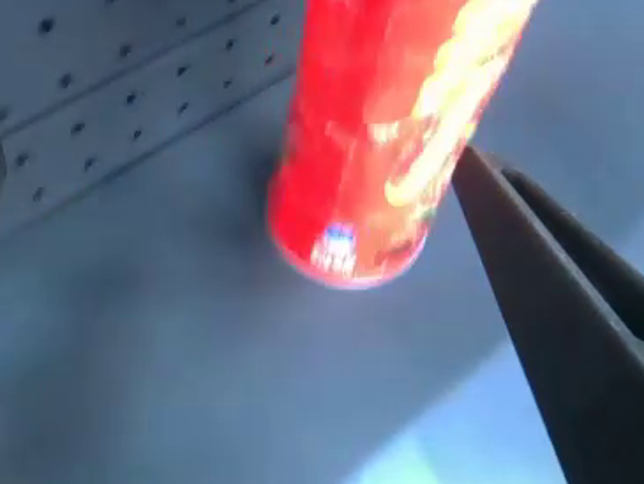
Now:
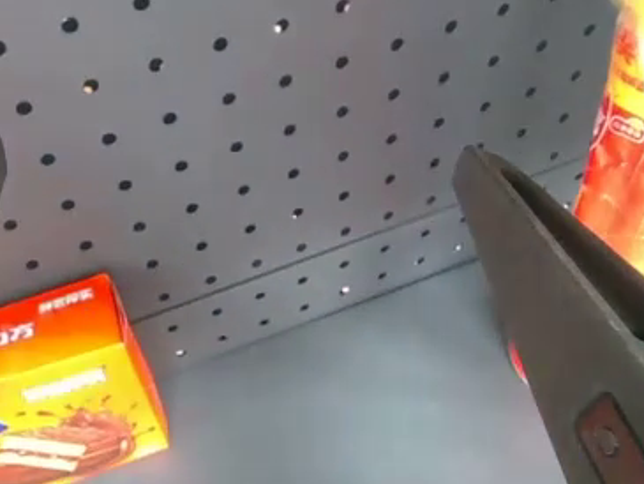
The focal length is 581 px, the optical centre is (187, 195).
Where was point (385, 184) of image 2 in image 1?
[108, 3]
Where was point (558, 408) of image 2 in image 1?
on the gripper
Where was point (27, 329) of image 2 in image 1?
out of view
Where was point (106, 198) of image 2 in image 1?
out of view
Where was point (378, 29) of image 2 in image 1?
out of view
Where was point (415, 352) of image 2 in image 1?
[185, 226]
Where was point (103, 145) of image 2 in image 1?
out of view
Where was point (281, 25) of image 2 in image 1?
out of view
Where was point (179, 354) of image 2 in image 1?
out of view
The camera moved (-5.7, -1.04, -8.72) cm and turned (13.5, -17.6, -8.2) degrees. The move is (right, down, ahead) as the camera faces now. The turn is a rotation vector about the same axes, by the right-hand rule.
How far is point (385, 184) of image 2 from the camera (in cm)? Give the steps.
Match in image 1: (108, 3)
Lens distortion: small
With the camera's turn undone = (108, 3) rotated by (-13.5, 17.6, 8.2) degrees = (305, 149)
Disparity in x = 305 - 385 = -80 px
Pixels from centre = 305 - 187 = 118 px
Depth = (focal length × move right - pixels from centre × move ahead) / disparity = (581 × (-5.7) - 118 × (-8.72)) / (-80) = (-3311.7 - (-1028.96)) / (-80) = -2282.74 / (-80) = 28.5 cm
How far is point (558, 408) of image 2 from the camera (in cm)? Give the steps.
Match in image 1: it moves with the camera, so can't triangulate
Depth ≈ 9.5 cm
